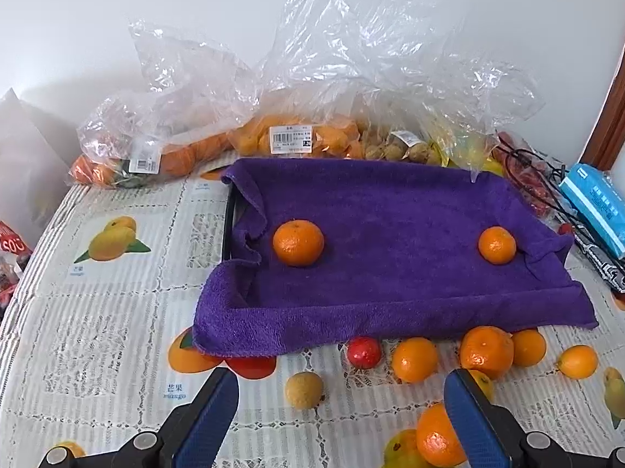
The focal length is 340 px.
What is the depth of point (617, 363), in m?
0.27
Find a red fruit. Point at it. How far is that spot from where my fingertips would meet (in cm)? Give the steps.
Where the fingertips would meet: pixel (341, 372), depth ≈ 13.1 cm
Red fruit: pixel (363, 350), depth ≈ 22.7 cm
Forward = object depth − fingertip depth = 22.7 − 13.1 = 9.6 cm
Right of the fingertips ≈ 1.5 cm
Down from the fingertips ≈ 1.0 cm
Total distance = √(forward² + right² + down²) = √(9.6² + 1.5² + 1.0²) = 9.8 cm
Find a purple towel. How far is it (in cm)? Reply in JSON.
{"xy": [400, 267], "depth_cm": 30.6}
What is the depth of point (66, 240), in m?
0.27
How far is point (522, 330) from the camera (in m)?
0.28
